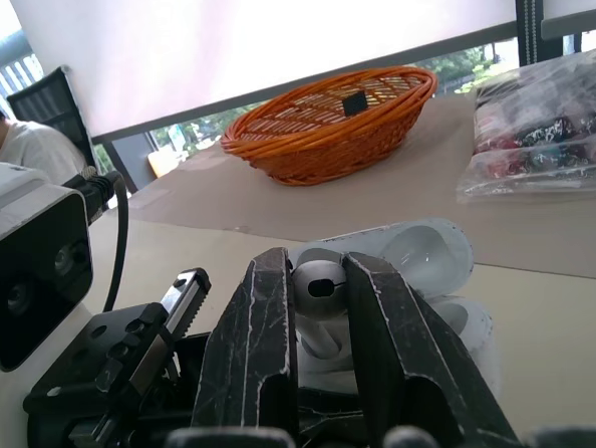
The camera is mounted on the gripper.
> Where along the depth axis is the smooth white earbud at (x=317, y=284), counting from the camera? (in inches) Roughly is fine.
4 inches
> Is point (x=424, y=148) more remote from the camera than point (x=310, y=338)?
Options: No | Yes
Yes
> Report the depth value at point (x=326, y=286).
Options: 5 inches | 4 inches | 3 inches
4 inches
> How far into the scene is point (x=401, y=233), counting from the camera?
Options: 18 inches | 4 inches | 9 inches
4 inches
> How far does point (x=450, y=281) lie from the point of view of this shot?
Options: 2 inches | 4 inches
4 inches
